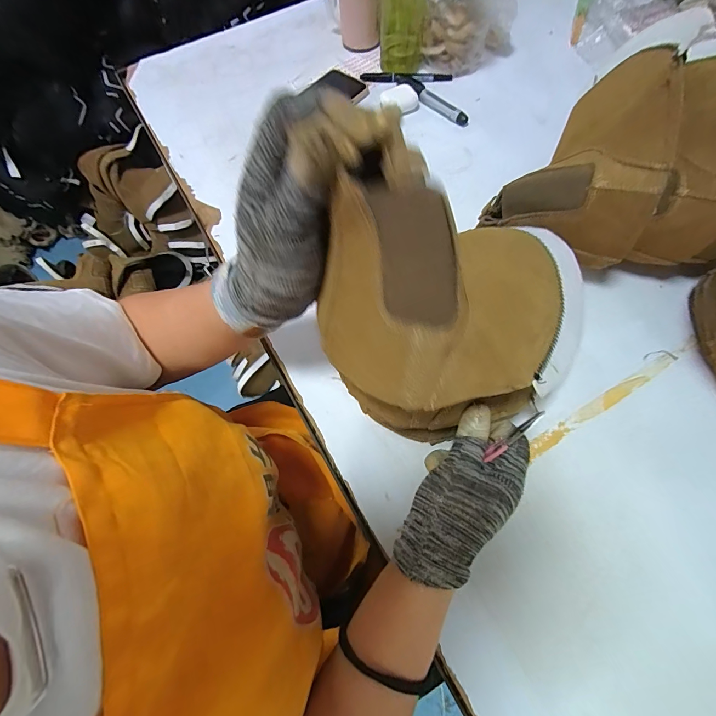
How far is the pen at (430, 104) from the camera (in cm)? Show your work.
Opposite edges: (397, 75), (467, 125)
Real span parallel to the image plane ≈ 12.7 cm
Span in the image = √((467 - 397)² + (125 - 75)²) = 86 px
Focal length ≈ 370 px
Distance = focal length × real span / span in the image = 370 × 12.7 / 86 = 54.6 cm
